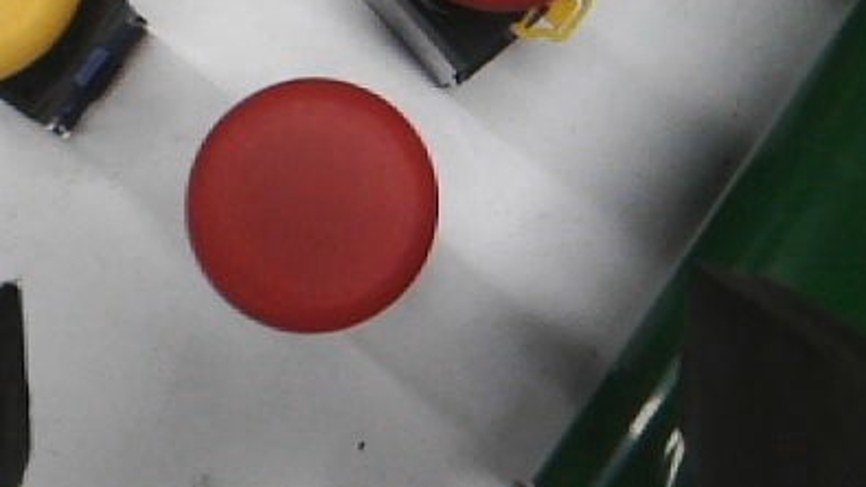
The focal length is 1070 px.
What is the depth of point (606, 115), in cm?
24.2
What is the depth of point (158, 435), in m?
0.226
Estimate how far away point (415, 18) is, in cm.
21.2
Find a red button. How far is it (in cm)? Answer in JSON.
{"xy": [314, 189], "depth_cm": 16.1}
